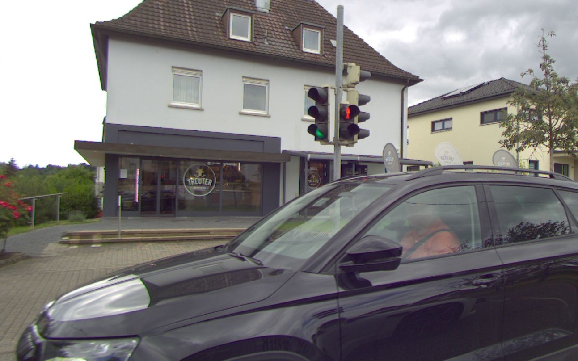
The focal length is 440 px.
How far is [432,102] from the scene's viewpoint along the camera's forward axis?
28.9 meters

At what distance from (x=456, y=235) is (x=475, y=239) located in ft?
0.39

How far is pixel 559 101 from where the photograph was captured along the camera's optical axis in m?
8.83

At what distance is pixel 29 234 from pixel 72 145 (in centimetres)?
443

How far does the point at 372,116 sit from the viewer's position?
790 inches

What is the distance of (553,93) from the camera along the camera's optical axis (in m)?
8.87

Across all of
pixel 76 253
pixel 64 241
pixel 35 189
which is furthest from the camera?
pixel 35 189

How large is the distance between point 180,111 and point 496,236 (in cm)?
1579

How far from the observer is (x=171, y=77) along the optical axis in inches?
688

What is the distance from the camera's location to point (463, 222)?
271 cm

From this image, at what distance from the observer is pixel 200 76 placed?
1744cm

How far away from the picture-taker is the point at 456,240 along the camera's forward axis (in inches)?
105

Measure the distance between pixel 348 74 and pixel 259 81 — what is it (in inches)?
467

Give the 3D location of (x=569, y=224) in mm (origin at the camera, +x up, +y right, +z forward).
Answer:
(-299, 1987, 2907)

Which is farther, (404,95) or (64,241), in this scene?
(404,95)

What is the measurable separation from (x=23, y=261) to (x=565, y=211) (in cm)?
930

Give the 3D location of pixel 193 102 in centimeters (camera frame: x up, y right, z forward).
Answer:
(289, -360, 1747)

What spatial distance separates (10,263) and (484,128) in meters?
23.6

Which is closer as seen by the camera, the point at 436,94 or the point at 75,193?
the point at 75,193

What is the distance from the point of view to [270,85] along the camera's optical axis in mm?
18374

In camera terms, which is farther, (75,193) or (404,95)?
(75,193)

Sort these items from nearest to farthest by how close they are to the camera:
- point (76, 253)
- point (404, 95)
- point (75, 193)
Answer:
point (76, 253) < point (404, 95) < point (75, 193)

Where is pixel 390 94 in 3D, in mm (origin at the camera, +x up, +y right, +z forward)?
(3927, 4813, 20400)
